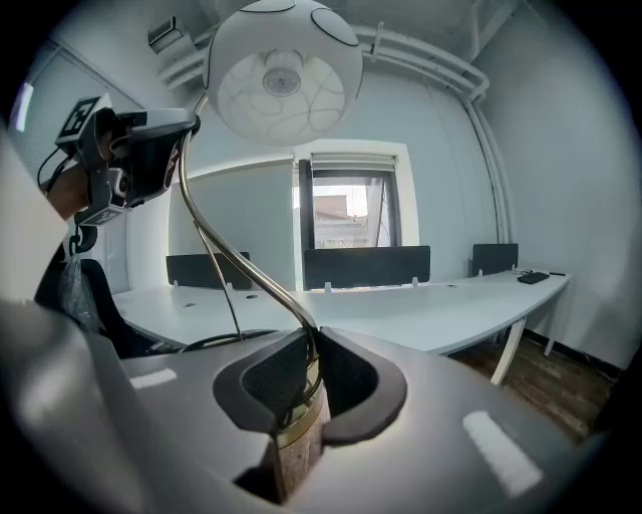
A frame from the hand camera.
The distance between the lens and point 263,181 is 40.9 inches.
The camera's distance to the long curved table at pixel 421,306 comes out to 21.4 inches.
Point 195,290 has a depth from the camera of 33.9 inches.
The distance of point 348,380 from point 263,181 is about 48.6 inches.
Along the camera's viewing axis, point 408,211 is 39.4 inches out.
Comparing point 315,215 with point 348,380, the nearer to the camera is point 348,380.
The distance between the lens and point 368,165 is 42.8 inches.
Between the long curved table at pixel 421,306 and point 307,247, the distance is 33.5 inches.
